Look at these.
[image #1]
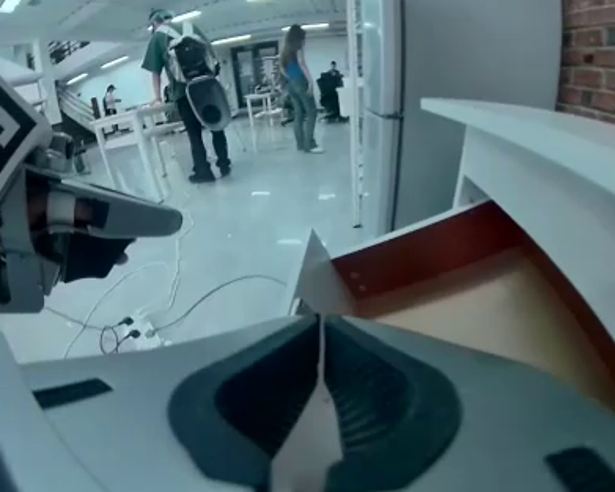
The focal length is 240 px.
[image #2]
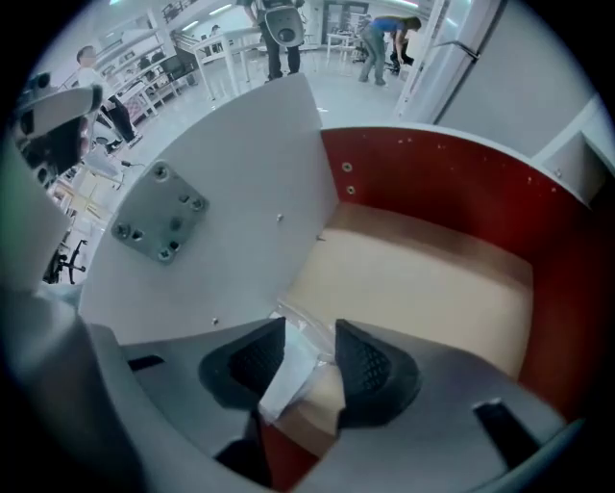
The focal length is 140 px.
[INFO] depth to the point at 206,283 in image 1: 1094 mm
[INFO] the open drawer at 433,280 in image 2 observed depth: 107 mm
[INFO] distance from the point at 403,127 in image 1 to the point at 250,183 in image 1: 1715 mm
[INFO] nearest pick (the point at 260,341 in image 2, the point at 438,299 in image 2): the point at 260,341 in image 2
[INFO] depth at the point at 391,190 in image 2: 130 mm
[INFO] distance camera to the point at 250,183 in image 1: 2037 mm
